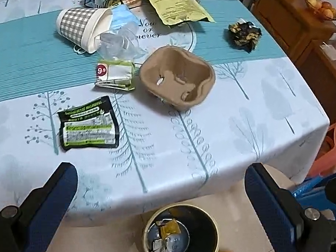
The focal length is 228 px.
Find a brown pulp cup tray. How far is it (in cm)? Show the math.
Position in the image: (178, 78)
Endpoints: (146, 58), (208, 94)
Size in pixels = sqrt((208 - 146)**2 + (94 - 58)**2) = 72 px
Real size ~ 10.7 cm
Distance from the camera = focal length * real size / size in pixels = 228 * 10.7 / 72 = 33.9 cm
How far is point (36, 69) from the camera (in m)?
0.350
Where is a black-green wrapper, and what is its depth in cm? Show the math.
Position in the image: (89, 124)
Endpoints: (87, 102), (89, 147)
Size in pixels = sqrt((89 - 87)**2 + (147 - 102)**2) = 45 px
Real size ~ 6.1 cm
Distance from the camera = focal length * real size / size in pixels = 228 * 6.1 / 45 = 30.9 cm
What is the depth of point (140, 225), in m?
0.813
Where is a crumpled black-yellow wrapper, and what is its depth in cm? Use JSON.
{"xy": [244, 33], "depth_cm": 40.7}
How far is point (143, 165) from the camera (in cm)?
28.7
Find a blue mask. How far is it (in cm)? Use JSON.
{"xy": [122, 19], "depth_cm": 42.1}
